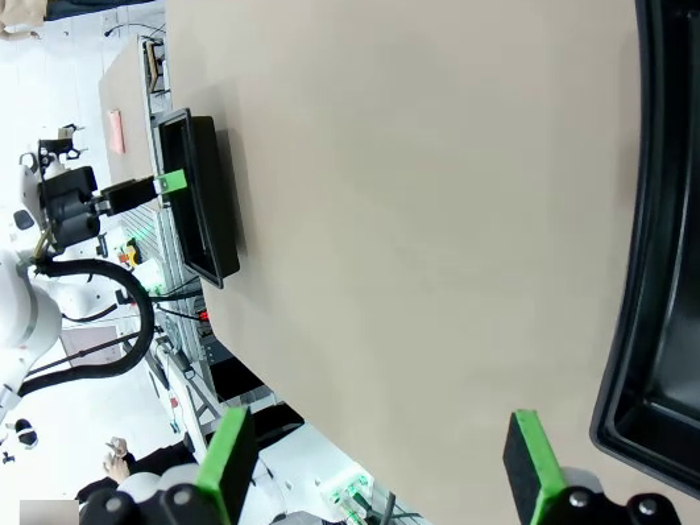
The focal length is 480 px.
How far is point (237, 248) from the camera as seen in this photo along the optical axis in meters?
0.530

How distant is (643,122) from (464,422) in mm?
222

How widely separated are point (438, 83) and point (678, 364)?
0.594 ft

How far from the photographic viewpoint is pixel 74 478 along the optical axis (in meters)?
2.319

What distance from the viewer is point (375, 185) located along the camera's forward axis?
11.89 inches

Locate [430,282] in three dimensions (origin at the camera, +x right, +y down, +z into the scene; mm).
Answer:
(49, 12, 282)

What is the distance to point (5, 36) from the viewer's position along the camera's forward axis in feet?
6.945

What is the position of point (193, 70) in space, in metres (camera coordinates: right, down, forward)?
(-0.192, -0.235, 0.521)

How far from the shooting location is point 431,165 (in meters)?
0.257

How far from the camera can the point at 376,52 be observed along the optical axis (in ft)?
0.874

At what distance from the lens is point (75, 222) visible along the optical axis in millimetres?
487

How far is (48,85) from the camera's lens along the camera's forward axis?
97.22 inches

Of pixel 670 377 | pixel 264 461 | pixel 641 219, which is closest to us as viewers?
pixel 641 219

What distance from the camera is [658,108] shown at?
0.403ft

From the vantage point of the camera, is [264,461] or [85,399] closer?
[264,461]

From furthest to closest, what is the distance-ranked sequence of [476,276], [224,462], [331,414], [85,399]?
[85,399] > [331,414] > [476,276] > [224,462]

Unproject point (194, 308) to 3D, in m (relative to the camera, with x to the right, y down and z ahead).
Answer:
(-0.589, 0.167, 1.708)

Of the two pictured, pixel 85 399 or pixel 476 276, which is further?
pixel 85 399

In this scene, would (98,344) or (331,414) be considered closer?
(331,414)

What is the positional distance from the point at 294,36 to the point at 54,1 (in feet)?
8.948

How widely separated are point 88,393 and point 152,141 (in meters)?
1.881

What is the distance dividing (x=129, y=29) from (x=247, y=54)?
10.377 ft

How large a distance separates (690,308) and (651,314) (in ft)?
0.059
